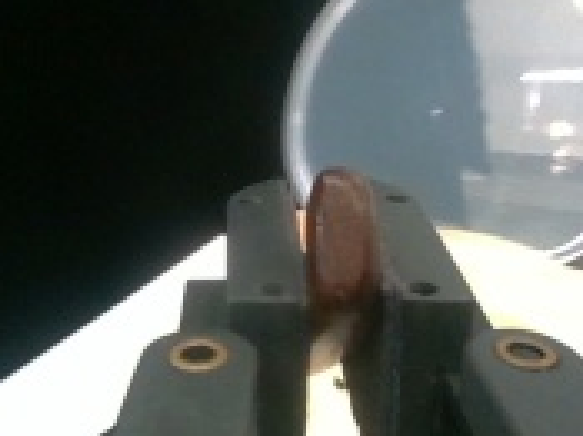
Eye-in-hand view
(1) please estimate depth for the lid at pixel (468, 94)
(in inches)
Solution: Roughly 11.3 inches.
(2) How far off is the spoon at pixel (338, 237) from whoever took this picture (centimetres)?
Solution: The depth is 8.9 centimetres.
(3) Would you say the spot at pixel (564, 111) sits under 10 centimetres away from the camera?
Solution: no
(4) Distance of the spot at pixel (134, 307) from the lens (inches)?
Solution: 25.7 inches or so.
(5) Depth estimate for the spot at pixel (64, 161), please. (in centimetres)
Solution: The spot at pixel (64, 161) sits about 129.5 centimetres away.
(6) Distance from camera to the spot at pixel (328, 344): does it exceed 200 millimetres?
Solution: no
